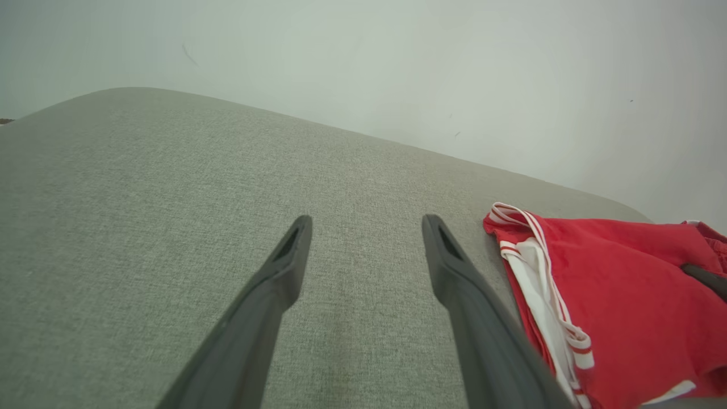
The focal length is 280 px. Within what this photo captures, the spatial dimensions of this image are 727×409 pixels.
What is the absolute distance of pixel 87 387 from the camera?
115mm

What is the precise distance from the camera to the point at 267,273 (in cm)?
8.1

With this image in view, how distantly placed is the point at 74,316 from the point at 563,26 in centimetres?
77.6

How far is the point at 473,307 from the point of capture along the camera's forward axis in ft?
0.232

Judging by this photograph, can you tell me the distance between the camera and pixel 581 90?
1.872ft

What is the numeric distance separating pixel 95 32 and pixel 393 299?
0.679m

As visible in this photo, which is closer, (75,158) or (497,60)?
(75,158)

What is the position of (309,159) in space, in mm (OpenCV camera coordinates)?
(-55, -64, 294)

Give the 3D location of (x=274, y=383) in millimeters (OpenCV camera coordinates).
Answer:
(-44, 82, 137)

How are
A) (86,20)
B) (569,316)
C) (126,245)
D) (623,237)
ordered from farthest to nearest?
(86,20), (623,237), (569,316), (126,245)

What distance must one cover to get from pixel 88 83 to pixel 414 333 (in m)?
0.723

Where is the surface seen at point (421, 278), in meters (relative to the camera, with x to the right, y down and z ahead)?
(0.045, 0.045, 0.208)

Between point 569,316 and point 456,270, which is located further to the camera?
point 569,316

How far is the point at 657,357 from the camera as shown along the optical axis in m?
0.182

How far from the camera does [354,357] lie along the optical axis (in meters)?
0.157

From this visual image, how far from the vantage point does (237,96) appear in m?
0.537

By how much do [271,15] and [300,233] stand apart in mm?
535

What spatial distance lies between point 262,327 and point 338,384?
9.7 cm

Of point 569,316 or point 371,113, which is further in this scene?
point 371,113

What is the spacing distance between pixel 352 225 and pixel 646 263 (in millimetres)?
257

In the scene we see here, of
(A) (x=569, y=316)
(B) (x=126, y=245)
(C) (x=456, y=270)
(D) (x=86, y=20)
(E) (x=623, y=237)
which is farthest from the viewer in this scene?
(D) (x=86, y=20)

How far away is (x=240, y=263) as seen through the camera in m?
0.177

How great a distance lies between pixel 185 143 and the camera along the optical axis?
0.851 ft
